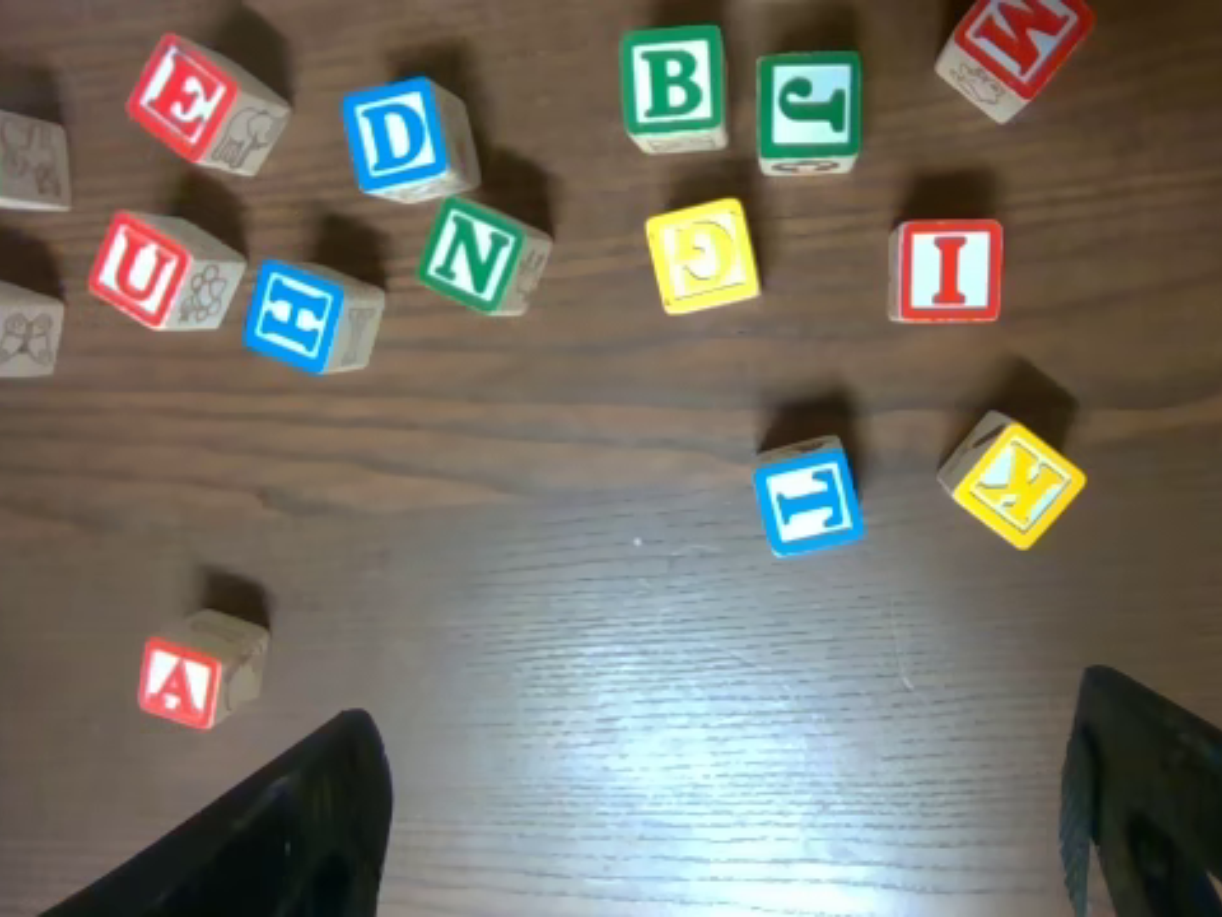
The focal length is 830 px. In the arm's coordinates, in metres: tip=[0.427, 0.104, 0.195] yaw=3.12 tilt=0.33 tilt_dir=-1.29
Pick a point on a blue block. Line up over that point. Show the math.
Blue block: at (803, 485)
Going straight down, the gripper lands at: (759, 501)
Error right in the picture ≈ 0.014 m
Error up in the picture ≈ 0.005 m
Picture right, in the arm's axes = (cos(yaw), sin(yaw)) = (cos(3.12), sin(3.12)) = (-1.000, 0.022)
Picture up, in the arm's axes = (-sin(yaw), cos(yaw)) = (-0.022, -1.000)
Move = error right × picture right + error up × picture up = 0.014 × (-1.000, 0.022) + 0.005 × (-0.022, -1.000) = (-0.014, -0.005) m
New position = tip + move = (0.427, 0.104) + (-0.014, -0.005) = (0.413, 0.099) m
Length of the move = √((-0.014)² + (-0.005)²) = 0.015 m
Lined up before moving (within 0.02 m)? 0.015 < 0.02, so yes
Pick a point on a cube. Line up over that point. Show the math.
Cube: at (1006, 475)
Going straight down, the gripper lands at: (759, 501)
Error right in the picture ≈ 0.077 m
Error up in the picture ≈ 0.010 m
Picture right, in the arm's axes = (cos(yaw), sin(yaw)) = (cos(3.12), sin(3.12)) = (-1.000, 0.022)
Picture up, in the arm's axes = (-sin(yaw), cos(yaw)) = (-0.022, -1.000)
Move = error right × picture right + error up × picture up = 0.077 × (-1.000, 0.022) + 0.010 × (-0.022, -1.000) = (-0.077, -0.008) m
New position = tip + move = (0.427, 0.104) + (-0.077, -0.008) = (0.350, 0.096) m
Length of the move = √((-0.077)² + (-0.008)²) = 0.077 m
Lined up before moving (within 0.02 m)? 0.077 ≥ 0.02, so no
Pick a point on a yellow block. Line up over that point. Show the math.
Yellow block: at (701, 250)
Going straight down, the gripper lands at: (759, 501)
Error right in the picture ≈ -0.019 m
Error up in the picture ≈ 0.079 m
Picture right, in the arm's axes = (cos(yaw), sin(yaw)) = (cos(3.12), sin(3.12)) = (-1.000, 0.022)
Picture up, in the arm's axes = (-sin(yaw), cos(yaw)) = (-0.022, -1.000)
Move = error right × picture right + error up × picture up = -0.019 × (-1.000, 0.022) + 0.079 × (-0.022, -1.000) = (0.017, -0.079) m
New position = tip + move = (0.427, 0.104) + (0.017, -0.079) = (0.444, 0.025) m
Length of the move = √(0.017² + (-0.079)²) = 0.081 m
Lined up before moving (within 0.02 m)? 0.081 ≥ 0.02, so no
